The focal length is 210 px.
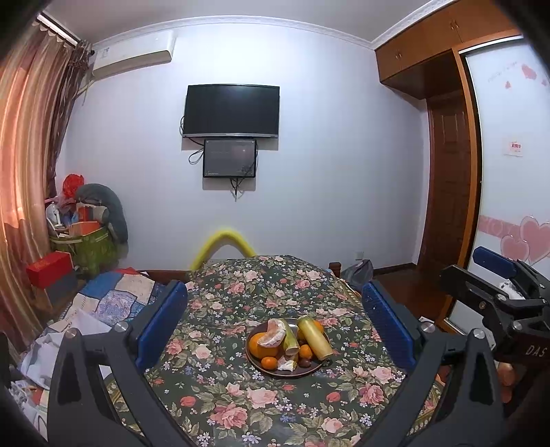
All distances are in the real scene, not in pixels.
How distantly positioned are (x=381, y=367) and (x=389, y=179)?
188.0 cm

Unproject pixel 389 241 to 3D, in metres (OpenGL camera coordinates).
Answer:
(1.196, -0.210, -1.995)

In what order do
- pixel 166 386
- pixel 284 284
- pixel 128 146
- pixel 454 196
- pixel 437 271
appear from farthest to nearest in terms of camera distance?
pixel 437 271, pixel 454 196, pixel 128 146, pixel 284 284, pixel 166 386

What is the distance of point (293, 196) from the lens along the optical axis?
1685 millimetres

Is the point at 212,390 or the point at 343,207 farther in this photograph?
the point at 343,207

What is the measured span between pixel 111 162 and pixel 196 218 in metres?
0.918

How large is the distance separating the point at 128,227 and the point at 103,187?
1.325 ft

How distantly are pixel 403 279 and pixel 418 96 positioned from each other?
206.6 centimetres

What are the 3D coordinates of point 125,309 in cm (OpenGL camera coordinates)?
(-67.3, -39.2, -71.0)

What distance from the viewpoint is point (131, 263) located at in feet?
4.989

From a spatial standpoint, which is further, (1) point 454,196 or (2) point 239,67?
(1) point 454,196

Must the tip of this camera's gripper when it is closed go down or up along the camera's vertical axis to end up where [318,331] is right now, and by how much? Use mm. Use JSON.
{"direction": "down", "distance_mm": 200}

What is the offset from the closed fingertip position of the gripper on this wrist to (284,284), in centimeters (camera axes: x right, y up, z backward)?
(3.4, -20.6, -65.5)

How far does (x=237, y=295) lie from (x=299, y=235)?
1122mm

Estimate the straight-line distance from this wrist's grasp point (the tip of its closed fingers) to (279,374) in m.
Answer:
0.348

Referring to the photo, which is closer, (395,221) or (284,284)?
(284,284)

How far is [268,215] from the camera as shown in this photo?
1.678m

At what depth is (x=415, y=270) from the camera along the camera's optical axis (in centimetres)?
206.3

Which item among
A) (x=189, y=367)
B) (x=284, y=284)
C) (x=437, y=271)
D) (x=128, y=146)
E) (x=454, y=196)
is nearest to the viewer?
(x=189, y=367)

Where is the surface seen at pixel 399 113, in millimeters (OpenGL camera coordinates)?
(1296, 1128, -1715)

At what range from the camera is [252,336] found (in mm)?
410

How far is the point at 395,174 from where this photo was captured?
1837mm

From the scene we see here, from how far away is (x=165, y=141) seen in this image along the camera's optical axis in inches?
55.18

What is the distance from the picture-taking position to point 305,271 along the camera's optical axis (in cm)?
86.7

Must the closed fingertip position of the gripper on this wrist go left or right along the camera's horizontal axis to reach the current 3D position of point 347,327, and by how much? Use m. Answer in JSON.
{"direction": "right", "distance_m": 0.191}

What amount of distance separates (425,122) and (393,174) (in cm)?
83.9

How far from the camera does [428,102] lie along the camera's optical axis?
164.1cm
